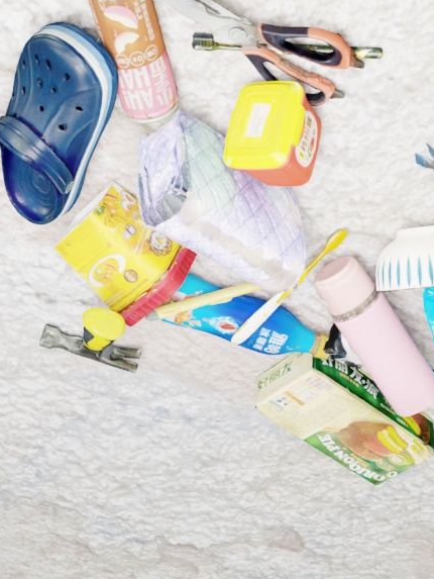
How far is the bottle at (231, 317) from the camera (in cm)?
112.6
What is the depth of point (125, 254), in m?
0.97
